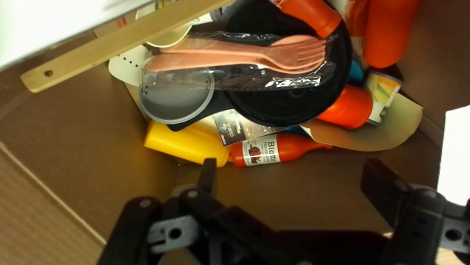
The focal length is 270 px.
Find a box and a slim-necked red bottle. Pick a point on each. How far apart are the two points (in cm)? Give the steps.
Box: at (79, 166), depth: about 19.3 cm
Slim-necked red bottle: at (279, 147), depth: about 30.2 cm
Offset across the image: about 16.2 cm
Depth offset = 30.2 - 19.3 = 10.9 cm
Distance = sqrt(offset across the image^2 + depth offset^2) = sqrt(16.2^2 + 10.9^2) = 19.5 cm
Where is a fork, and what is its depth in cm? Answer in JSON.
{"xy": [292, 56], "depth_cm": 23.4}
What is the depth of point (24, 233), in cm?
14.8
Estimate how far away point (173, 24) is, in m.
0.171
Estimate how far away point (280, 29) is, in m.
0.241
